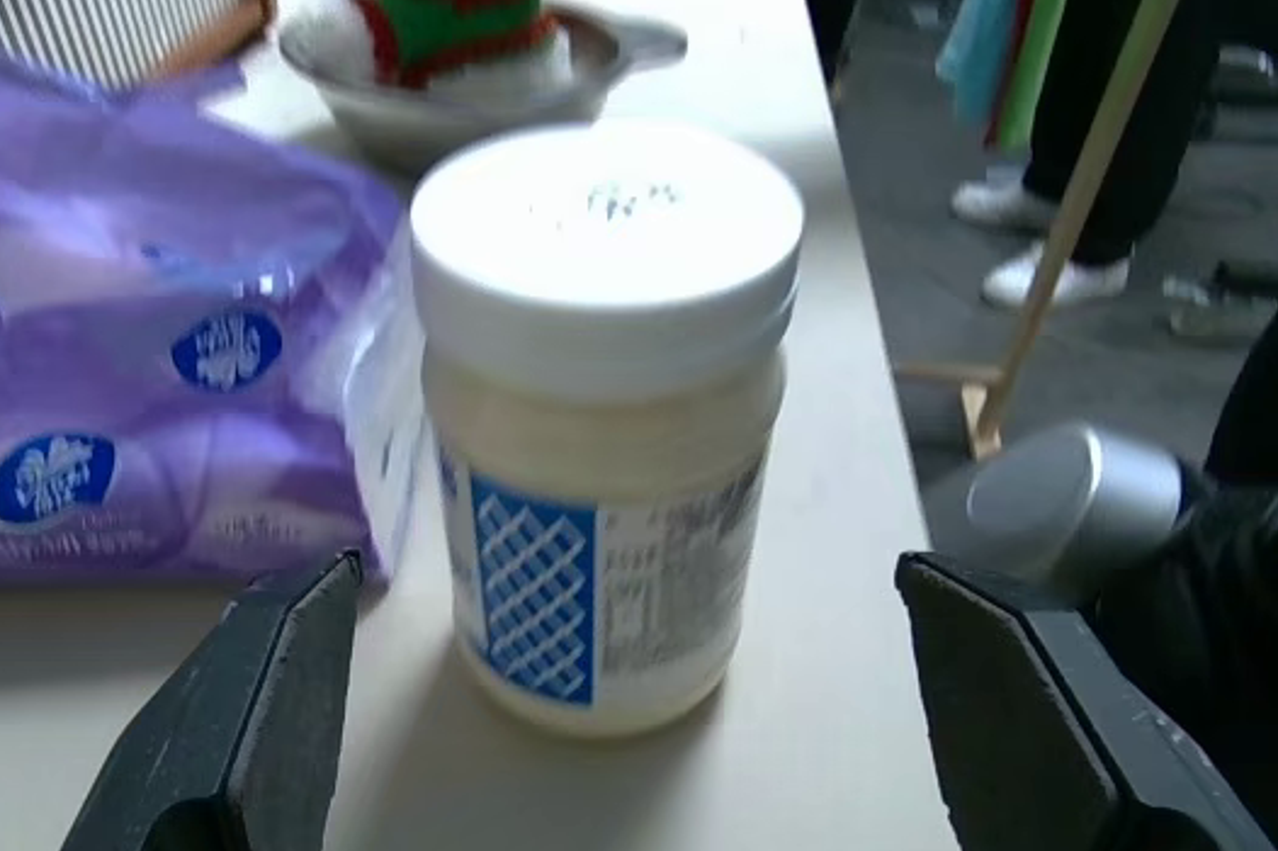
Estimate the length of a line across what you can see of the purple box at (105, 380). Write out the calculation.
Real span ≈ 10.2 cm
Opposite edges: (87, 581), (131, 97)
Span in the image = sqrt((131 - 87)^2 + (581 - 97)^2) = 486 px
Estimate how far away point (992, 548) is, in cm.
40.6
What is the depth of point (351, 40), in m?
0.332
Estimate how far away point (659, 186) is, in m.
0.135
